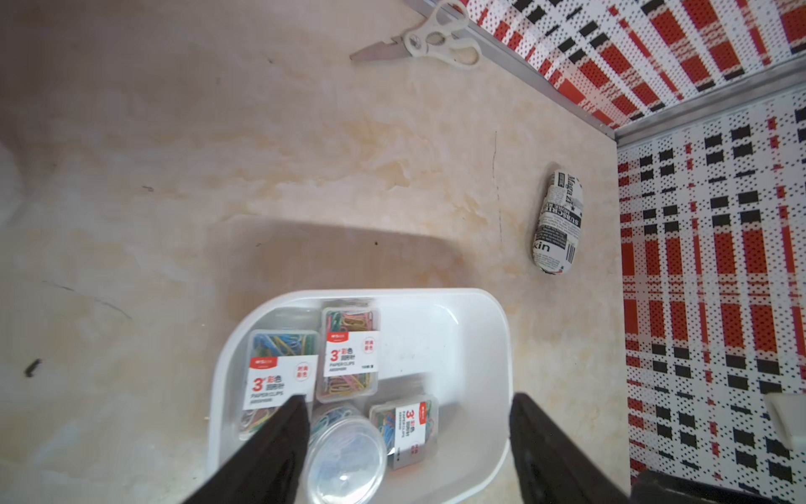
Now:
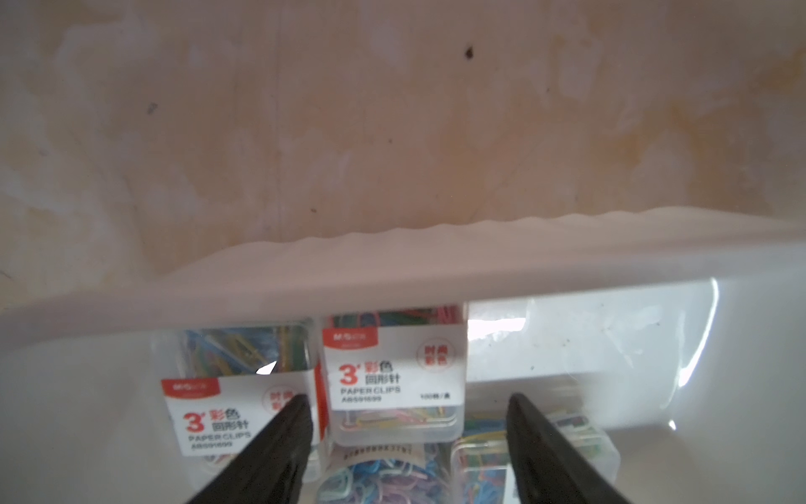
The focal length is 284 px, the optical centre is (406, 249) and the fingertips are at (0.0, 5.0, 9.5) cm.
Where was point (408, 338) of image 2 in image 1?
[359, 337]
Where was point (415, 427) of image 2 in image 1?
[355, 393]
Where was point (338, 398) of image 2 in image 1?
[328, 369]
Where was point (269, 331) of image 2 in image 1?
[302, 336]
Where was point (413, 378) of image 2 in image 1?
[360, 357]
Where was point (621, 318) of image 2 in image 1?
[432, 344]
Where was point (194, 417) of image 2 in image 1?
[259, 381]
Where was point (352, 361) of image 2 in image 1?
[337, 348]
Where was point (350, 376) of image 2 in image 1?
[335, 356]
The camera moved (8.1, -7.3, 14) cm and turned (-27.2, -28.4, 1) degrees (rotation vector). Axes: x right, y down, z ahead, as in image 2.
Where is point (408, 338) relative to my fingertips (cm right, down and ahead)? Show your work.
Match in image 1: (359, 337)
Lens distortion: small
Without the rotation = (359, 337) rotated by (27.2, 28.4, -1) degrees = (506, 196)
Disparity in y = 196 − 338 = -142 px
Pixels from centre = 196 − 249 = -53 px
Depth = (focal length × move down − pixels from centre × move ahead) / disparity = (284 × (-7.3) − (-53) × 14) / (-142) = (-2073.2 − (-742)) / (-142) = -1331.2 / (-142) = 9.4 cm
Right of the camera = (x − centre x) × depth / focal length = (408 − 406) × 9.4 / 284 = 0.1 cm
Down from the camera = (y − centre y) × depth / focal length = (338 − 249) × 9.4 / 284 = 2.9 cm
From the fingertips = (right, down, depth) − fingertips = (0.1, 2.9, 9.4) − (0.0, 5.0, 9.5) = (0.1, -2.1, -0.1) cm
Between the fingers? no
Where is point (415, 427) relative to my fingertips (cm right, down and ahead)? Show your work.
Match in image 1: (355, 393)
Lens distortion: small
Without the rotation = (355, 393) rotated by (27.2, 28.4, -1) degrees = (501, 247)
Disparity in y = 247 − 427 = -180 px
Pixels from centre = 247 − 249 = -2 px
Depth = (focal length × move down − pixels from centre × move ahead) / disparity = (284 × (-7.3) − (-2) × 14) / (-180) = (-2073.2 − (-28)) / (-180) = -2045.2 / (-180) = 11.4 cm
Right of the camera ≈ 0.3 cm
Down from the camera ≈ 6.8 cm
From the fingertips = (right, down, depth) − fingertips = (0.3, 6.8, 11.4) − (0.0, 5.0, 9.5) = (0.3, 1.8, 1.9) cm
Between the fingers? no
